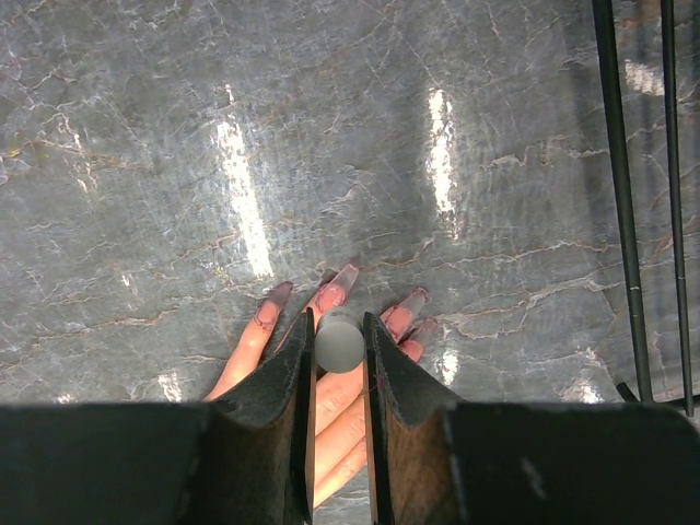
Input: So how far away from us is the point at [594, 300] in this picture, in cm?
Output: 18.5 centimetres
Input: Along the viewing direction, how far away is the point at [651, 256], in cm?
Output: 17.4 centimetres
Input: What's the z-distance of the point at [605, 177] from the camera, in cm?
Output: 16.2 centimetres
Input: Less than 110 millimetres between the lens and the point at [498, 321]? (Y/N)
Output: N
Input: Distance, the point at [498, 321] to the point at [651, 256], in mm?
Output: 66 millimetres
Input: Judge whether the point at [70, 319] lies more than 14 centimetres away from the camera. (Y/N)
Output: Y
